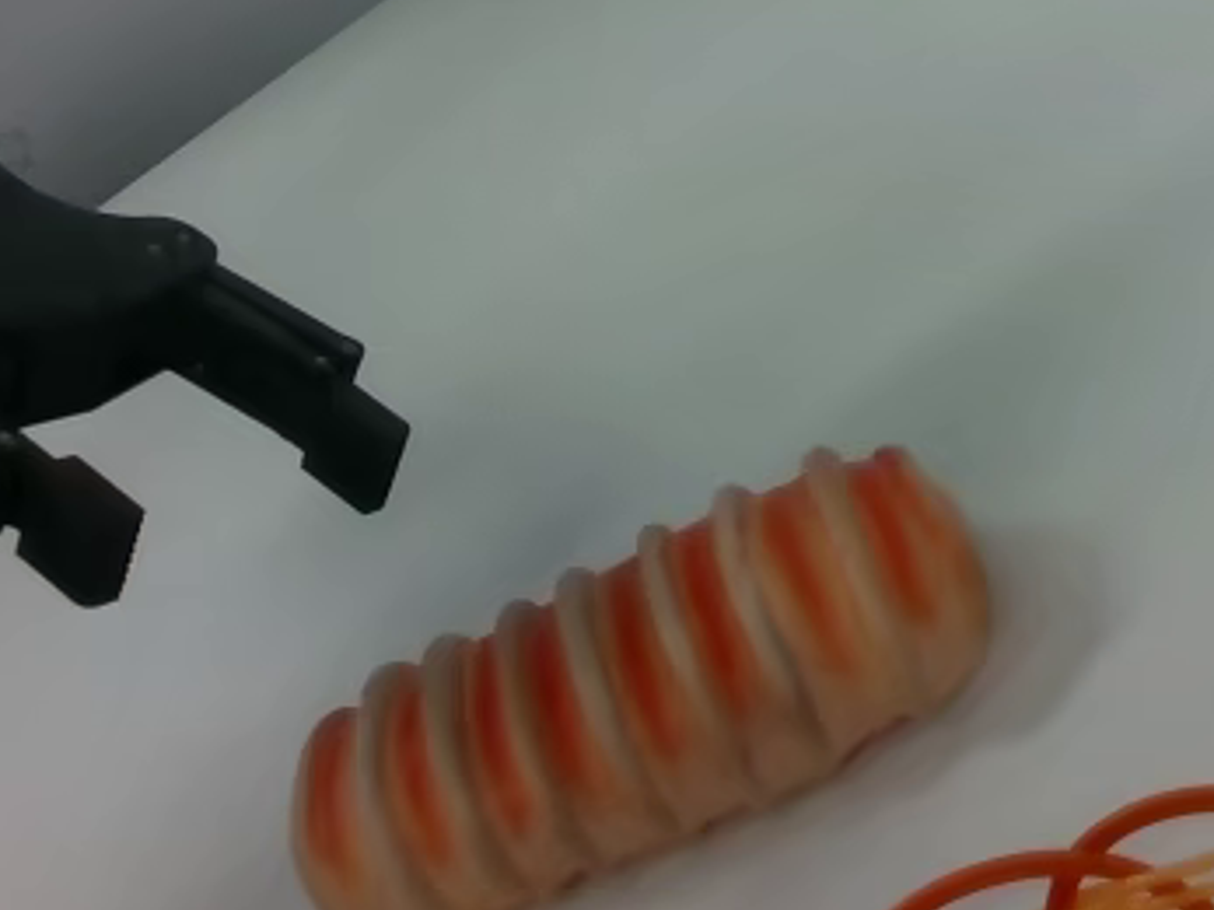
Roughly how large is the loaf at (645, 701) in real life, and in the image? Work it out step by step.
True size ≈ 14.5 cm
Endpoints: (301, 874), (974, 537)
Apparent size = √((974 - 301)² + (874 - 537)²) = 753 px
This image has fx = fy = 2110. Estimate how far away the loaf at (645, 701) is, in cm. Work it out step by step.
Depth = focal length · true size / apparent size = 2110 · 14.5 / 753 = 40.6 cm
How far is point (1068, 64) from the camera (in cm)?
58.5
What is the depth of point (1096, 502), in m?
0.433
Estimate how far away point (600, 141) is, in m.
0.699
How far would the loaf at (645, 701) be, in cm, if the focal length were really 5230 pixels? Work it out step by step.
Depth = focal length · true size / apparent size = 5230 · 14.5 / 753 = 100.7 cm
